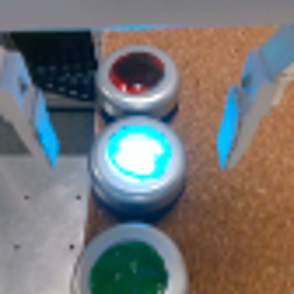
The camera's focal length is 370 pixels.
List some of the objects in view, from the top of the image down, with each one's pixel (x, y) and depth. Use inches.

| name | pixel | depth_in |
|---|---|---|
| black keyboard | [64, 64] | 68.1 |
| red button | [138, 71] | 11.2 |
| glowing blue button | [134, 152] | 9.7 |
| perforated metal plate | [40, 208] | 28.6 |

